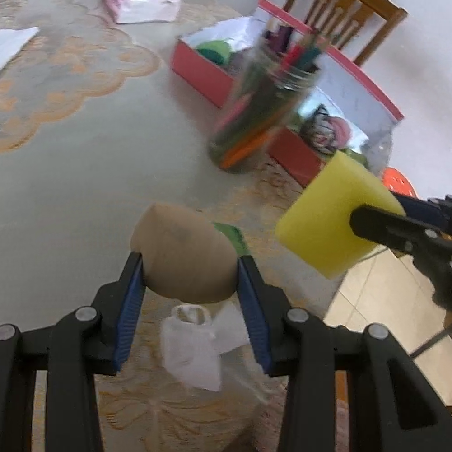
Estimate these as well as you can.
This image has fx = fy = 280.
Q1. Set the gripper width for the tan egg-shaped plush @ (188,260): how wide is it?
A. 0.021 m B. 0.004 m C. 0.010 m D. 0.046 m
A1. D. 0.046 m

